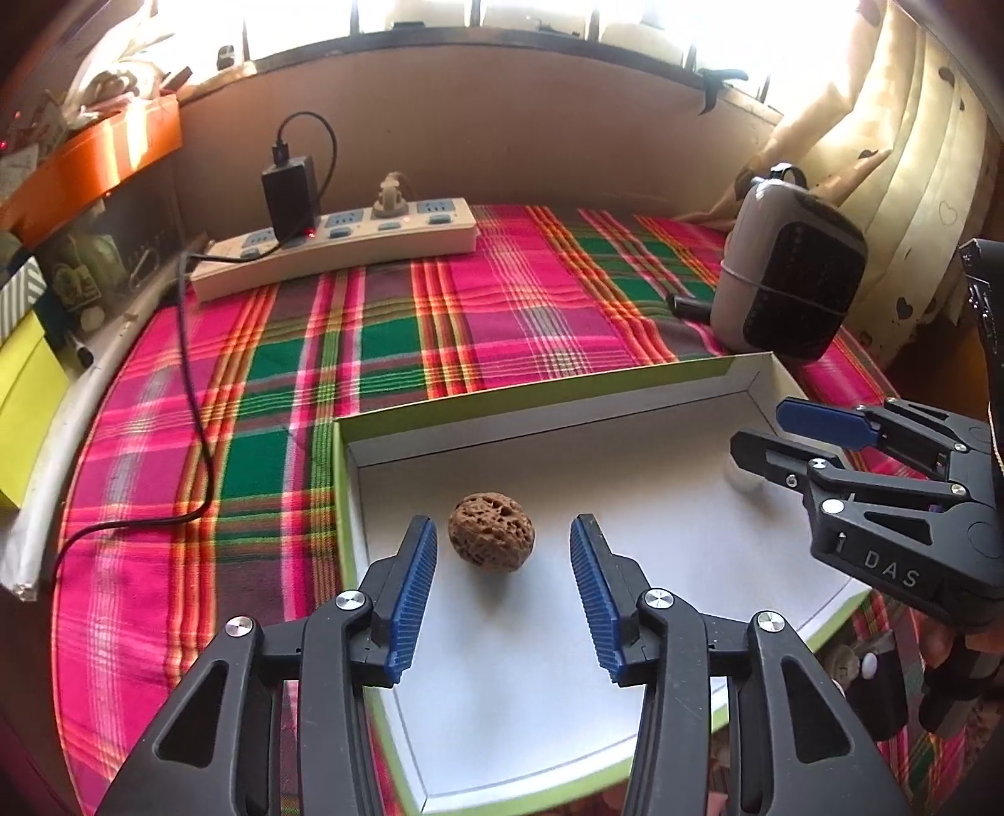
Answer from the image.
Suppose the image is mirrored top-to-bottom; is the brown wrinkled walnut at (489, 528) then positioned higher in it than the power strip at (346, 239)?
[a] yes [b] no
a
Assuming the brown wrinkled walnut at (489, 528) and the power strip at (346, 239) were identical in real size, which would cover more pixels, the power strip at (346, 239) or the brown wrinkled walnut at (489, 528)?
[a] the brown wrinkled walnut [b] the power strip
a
